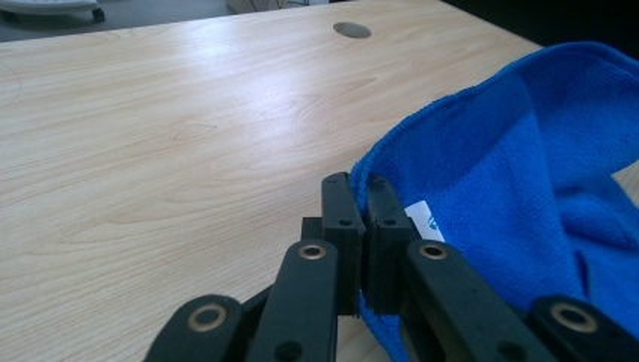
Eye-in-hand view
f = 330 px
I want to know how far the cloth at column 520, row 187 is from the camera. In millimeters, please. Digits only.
192
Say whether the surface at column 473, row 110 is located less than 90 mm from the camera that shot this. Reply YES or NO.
NO.
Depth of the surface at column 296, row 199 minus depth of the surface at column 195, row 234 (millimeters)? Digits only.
27
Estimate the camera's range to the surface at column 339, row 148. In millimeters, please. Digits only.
248
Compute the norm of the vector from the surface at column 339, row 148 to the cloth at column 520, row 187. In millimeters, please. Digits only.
121
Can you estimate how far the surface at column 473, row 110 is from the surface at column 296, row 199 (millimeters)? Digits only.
115
